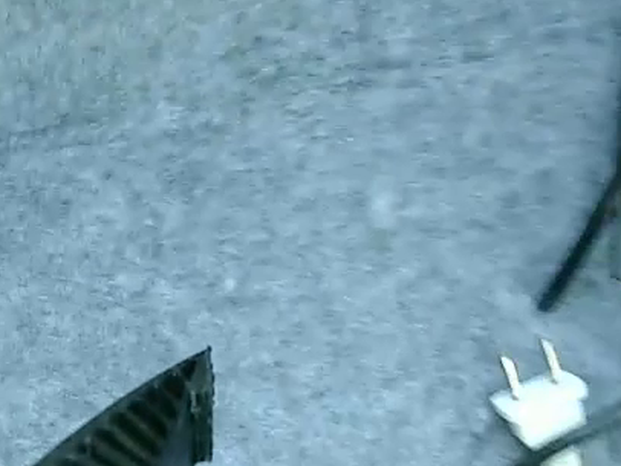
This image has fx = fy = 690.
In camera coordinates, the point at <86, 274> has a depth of 22 cm.
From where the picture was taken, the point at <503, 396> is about 21 cm away.
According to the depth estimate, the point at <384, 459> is 22 cm from the camera.
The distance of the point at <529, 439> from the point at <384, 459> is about 4 cm.
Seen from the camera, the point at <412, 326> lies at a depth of 21 cm.
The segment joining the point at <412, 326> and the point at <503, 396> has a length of 3 cm.
